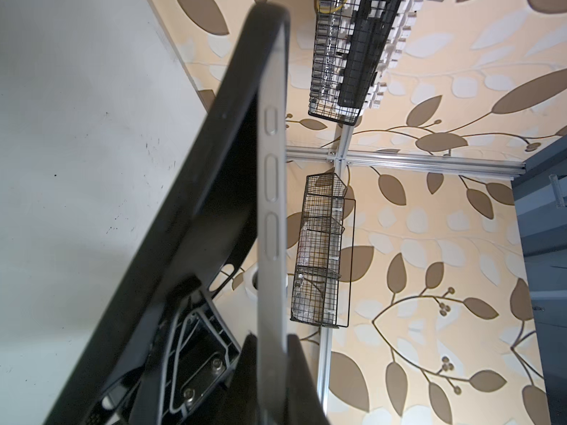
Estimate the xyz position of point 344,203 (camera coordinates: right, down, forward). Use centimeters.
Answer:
(19.6, -2.8, 79.3)

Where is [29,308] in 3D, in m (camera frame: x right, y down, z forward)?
(-0.322, 0.114, 0.288)

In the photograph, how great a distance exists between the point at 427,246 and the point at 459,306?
16.5 cm

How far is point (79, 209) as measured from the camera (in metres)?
0.340

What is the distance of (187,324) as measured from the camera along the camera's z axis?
4.70 inches

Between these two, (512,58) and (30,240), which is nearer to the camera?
(30,240)

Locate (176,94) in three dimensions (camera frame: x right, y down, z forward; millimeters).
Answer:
(-248, -255, 542)

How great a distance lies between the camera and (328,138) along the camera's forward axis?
0.778 meters

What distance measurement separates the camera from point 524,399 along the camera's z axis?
0.607m

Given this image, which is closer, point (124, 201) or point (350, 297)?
point (124, 201)

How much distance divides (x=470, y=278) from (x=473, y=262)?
47 millimetres

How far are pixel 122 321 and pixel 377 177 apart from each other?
0.837m

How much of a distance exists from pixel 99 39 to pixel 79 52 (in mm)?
45

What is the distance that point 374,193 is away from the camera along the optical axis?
31.49 inches

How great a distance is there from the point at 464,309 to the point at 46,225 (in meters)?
0.913

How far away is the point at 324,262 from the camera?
70.5 cm

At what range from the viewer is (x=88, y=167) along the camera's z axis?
1.138ft

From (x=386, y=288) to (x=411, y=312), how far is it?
8.3cm

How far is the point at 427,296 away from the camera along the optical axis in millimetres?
694

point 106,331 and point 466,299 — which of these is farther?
point 466,299

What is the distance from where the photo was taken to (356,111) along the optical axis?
41.2cm

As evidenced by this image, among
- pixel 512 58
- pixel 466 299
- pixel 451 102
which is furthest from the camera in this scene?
pixel 466 299

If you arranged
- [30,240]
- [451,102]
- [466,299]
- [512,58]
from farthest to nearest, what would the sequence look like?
[466,299]
[451,102]
[512,58]
[30,240]
